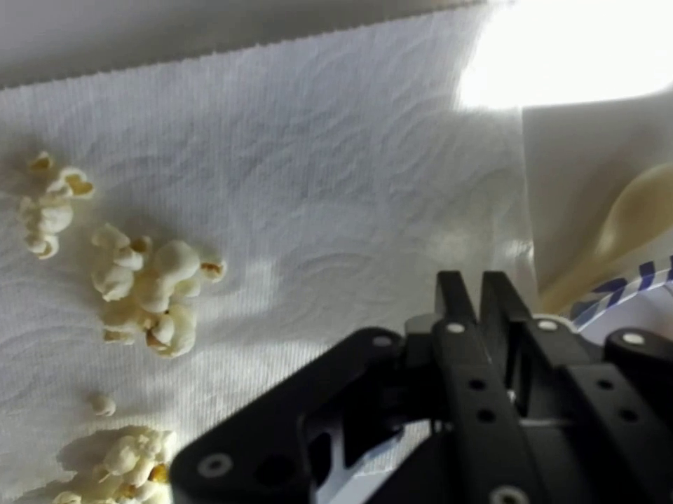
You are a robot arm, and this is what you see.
How far from the spot at <603, 213> is the spot at <24, 416> in centimetres? 25.1 cm.
distance from camera to the spot at <603, 213> in centimetres? 21.8 cm.
What is the depth value of the spot at <24, 416> in centimetres? 20.8 cm.
